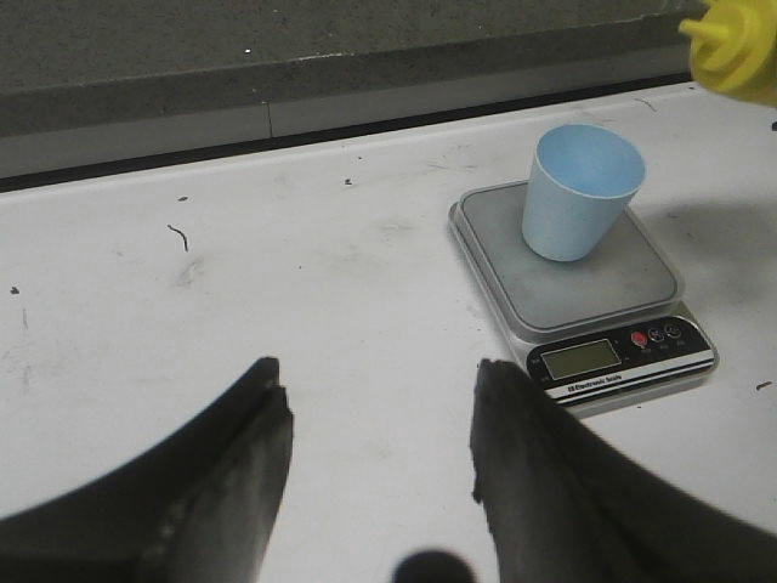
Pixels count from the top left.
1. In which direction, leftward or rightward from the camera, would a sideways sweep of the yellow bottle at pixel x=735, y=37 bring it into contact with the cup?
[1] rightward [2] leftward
2
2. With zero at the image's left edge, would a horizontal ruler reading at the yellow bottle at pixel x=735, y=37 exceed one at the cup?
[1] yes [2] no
1
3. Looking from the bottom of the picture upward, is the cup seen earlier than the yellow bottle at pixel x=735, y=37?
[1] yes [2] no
1
